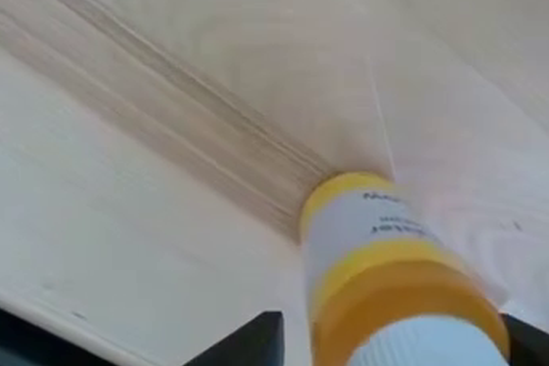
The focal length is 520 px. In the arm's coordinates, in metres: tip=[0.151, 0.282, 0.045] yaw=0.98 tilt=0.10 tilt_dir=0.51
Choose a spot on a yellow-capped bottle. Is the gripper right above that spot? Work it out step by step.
Yellow-capped bottle: at (400, 339)
Spot straight below the gripper: (357, 230)
Offset right in the image ≈ -0.004 m
Offset up in the image ≈ 0.019 m, after correcting for the viewing angle (in raw pixels, the point is below the landing spot)
Image right, in the arm's axes = (cos(yaw), sin(yaw)) = (cos(0.98), sin(0.98)) = (0.557, 0.830)
Image up, in the arm's axes = (-sin(yaw), cos(yaw)) = (-0.830, 0.557)
Move = offset right * image right + offset up * image up = -0.004 * (0.557, 0.830) + 0.019 * (-0.830, 0.557) = (-0.018, 0.007) m
New position = tip + move = (0.151, 0.282) + (-0.018, 0.007) = (0.133, 0.289) m
Distance to move = sqrt((-0.018)^2 + 0.007^2) = 0.019 m
Lined up (within 0.02 m)? 0.019 < 0.02, so yes
